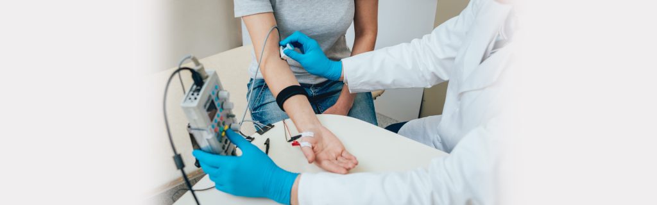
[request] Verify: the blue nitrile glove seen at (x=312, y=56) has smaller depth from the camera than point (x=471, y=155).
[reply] no
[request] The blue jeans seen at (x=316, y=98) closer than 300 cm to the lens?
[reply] yes
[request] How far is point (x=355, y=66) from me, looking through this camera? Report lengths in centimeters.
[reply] 121.9 cm
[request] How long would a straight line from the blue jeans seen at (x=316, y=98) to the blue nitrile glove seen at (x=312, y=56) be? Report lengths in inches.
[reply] 7.7 in
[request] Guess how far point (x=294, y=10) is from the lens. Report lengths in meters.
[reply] 1.243 m
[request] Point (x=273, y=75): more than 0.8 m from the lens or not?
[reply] yes
